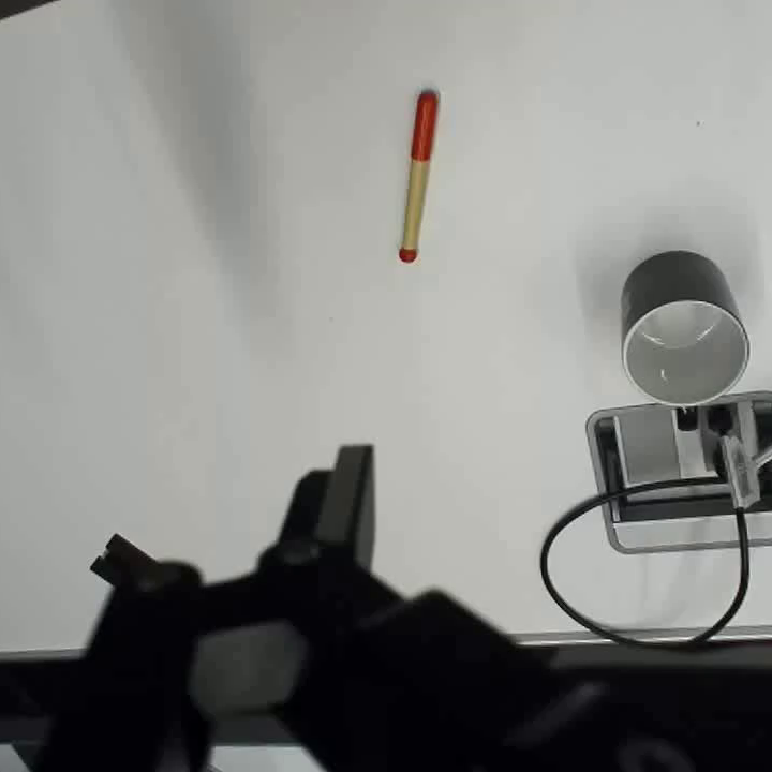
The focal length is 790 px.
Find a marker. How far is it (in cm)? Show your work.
Position in the image: (426, 108)
Opposite edges: (407, 262), (429, 90)
Span in the image = √((429 - 407)² + (262 - 90)²) = 173 px
True span ≈ 13.5 cm
Distance from the camera = focal length · true span / span in the image = 790 · 13.5 / 173 = 61.6 cm
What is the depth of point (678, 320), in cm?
59.6
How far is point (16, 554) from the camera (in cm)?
96.2
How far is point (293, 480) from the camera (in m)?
0.809
